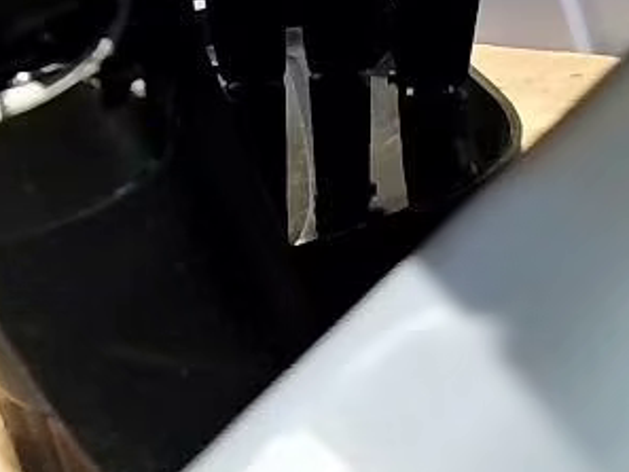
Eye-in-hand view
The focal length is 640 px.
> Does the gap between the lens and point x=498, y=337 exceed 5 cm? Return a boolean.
true
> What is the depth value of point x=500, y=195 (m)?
0.083 m
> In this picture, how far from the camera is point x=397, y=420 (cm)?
6.8 cm
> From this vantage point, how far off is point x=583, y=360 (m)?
0.077 m
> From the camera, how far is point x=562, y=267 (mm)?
81 mm
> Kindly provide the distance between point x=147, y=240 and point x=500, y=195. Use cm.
4.7 cm
